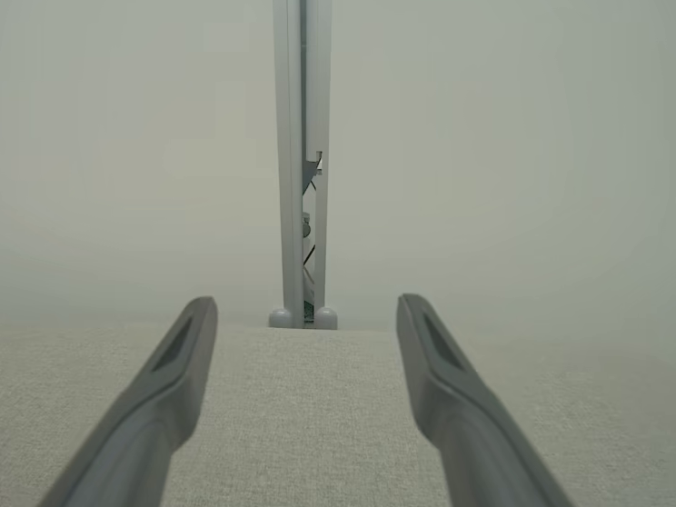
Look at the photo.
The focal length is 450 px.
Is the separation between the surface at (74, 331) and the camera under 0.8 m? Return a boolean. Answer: True
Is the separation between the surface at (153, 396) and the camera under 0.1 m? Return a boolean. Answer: True
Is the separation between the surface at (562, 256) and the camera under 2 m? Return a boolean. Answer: True
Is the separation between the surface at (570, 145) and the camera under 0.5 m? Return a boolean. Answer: False
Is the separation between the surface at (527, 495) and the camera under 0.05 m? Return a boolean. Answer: False
